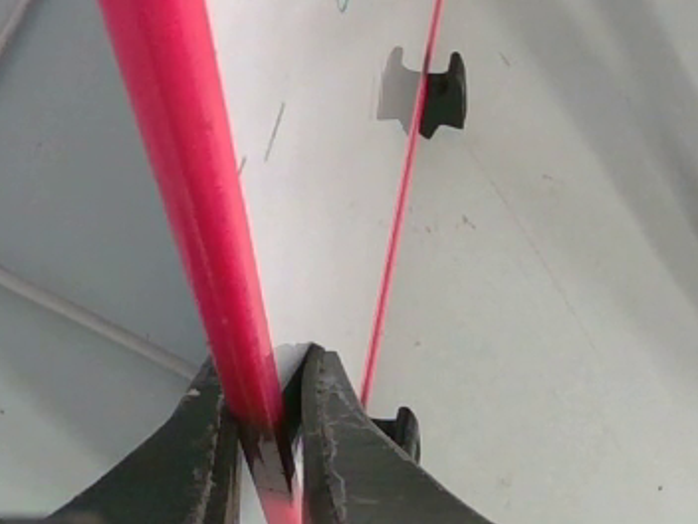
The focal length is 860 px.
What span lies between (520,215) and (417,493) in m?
0.32

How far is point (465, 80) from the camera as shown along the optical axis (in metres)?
0.37

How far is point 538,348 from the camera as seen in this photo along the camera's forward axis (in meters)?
0.37

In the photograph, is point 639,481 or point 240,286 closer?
point 240,286

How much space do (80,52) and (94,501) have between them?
0.704 feet

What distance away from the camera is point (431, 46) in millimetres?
387

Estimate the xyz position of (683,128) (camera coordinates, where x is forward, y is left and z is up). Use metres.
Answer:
(0.528, -0.199, 0.081)

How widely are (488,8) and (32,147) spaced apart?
0.26m

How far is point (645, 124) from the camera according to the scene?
499mm

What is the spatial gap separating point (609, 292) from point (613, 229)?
3.8 centimetres

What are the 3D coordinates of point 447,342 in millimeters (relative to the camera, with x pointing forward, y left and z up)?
(332, -37, -31)

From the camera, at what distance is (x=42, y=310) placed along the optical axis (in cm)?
23.0

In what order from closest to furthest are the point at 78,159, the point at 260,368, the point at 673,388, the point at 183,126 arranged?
the point at 183,126, the point at 260,368, the point at 78,159, the point at 673,388

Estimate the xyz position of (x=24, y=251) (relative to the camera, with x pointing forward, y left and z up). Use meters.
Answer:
(0.232, 0.091, 0.003)

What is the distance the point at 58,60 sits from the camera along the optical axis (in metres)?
0.26

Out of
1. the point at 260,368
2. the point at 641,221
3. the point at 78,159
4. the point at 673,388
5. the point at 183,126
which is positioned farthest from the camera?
the point at 641,221

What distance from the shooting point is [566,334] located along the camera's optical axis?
38.3cm

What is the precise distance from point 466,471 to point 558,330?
9.3 centimetres

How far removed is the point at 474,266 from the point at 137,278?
6.11 inches

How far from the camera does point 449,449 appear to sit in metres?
0.31

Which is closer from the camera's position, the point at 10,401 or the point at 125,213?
the point at 10,401

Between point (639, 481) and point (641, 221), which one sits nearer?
point (639, 481)

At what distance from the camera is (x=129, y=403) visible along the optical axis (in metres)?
0.24
